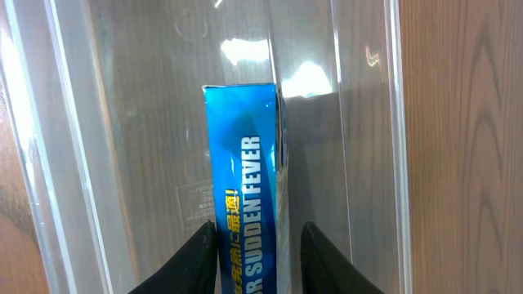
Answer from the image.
The distance from the fingertips to the blue packet is 16 millimeters.
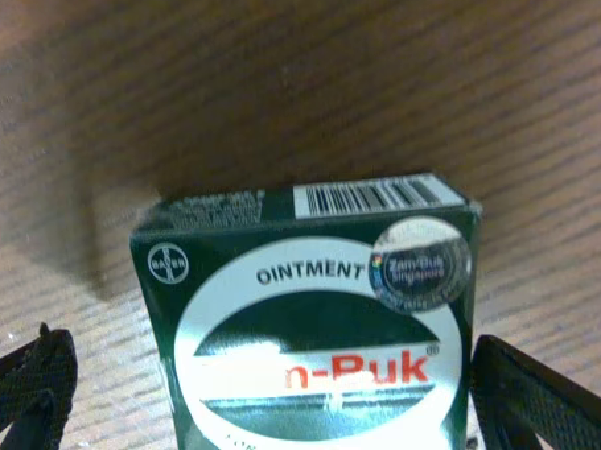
The distance from the fingertips to the green ointment box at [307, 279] is 30 millimeters.
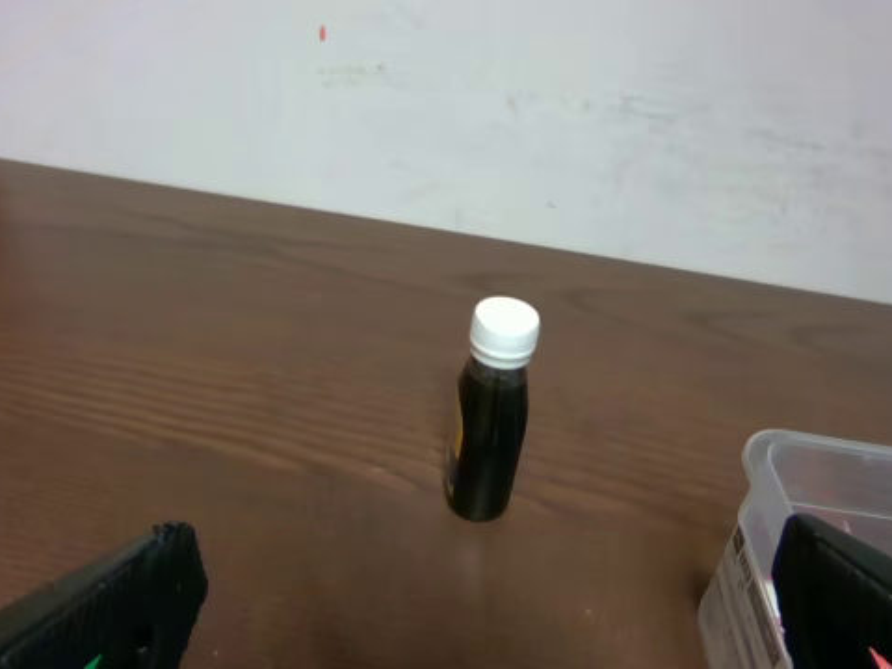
The distance from the fingertips to the dark bottle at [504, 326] is 169 millimeters.
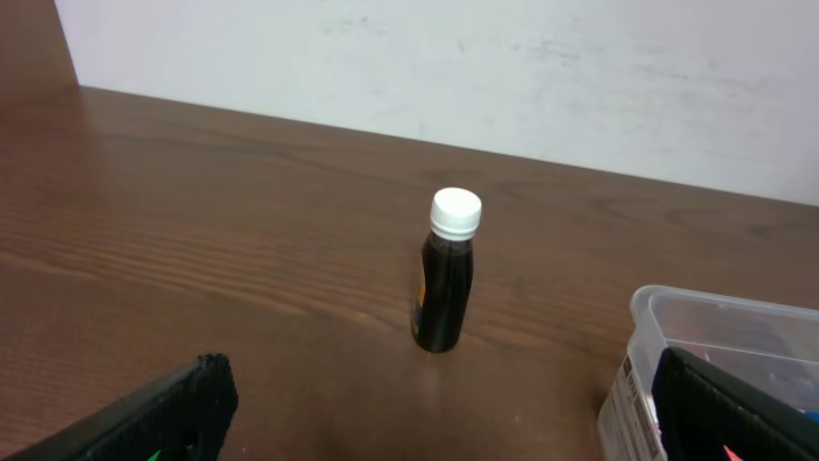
The distance from the fingertips to the dark bottle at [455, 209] is 169 millimeters.
